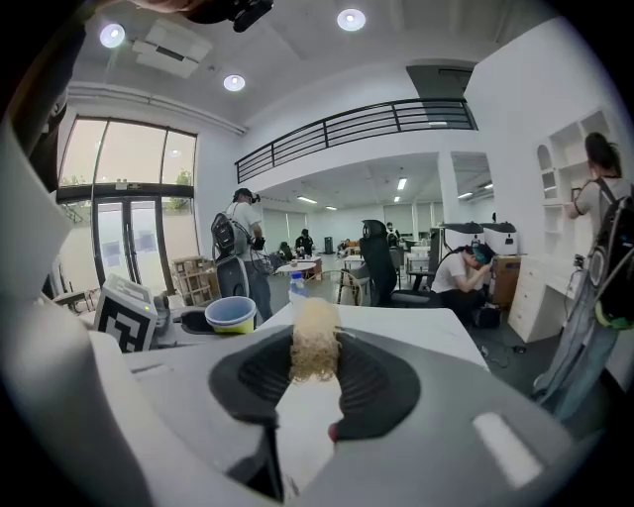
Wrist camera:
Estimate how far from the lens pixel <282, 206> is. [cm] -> I'd estimate 572 cm.
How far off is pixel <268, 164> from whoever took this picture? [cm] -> It's about 350 cm away.
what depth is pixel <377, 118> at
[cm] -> About 226 cm from the camera.
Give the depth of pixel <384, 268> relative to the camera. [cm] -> About 116 cm from the camera.
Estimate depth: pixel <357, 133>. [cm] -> Estimated at 248 cm.
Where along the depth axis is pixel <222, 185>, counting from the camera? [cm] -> Somewhere near 364 cm.
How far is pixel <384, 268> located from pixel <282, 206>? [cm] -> My estimate is 535 cm.
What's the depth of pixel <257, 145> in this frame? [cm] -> Around 359 cm.
